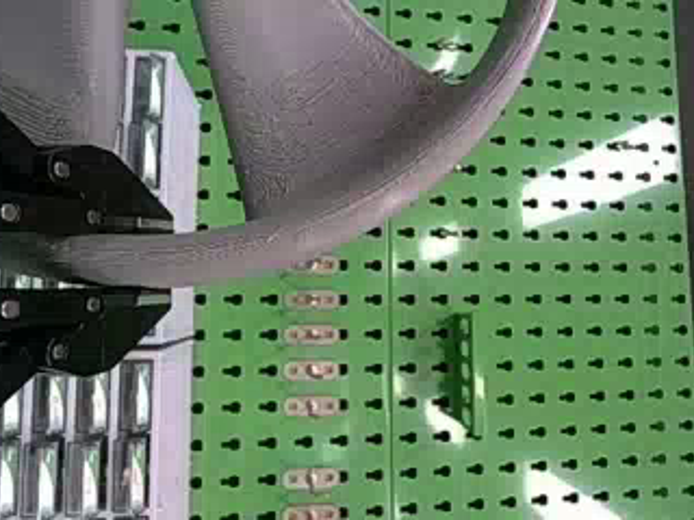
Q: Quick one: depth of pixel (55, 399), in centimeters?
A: about 46.3 cm
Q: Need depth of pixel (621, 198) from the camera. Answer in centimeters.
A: about 70.8 cm
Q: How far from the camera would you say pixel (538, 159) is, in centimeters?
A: about 70.0 cm
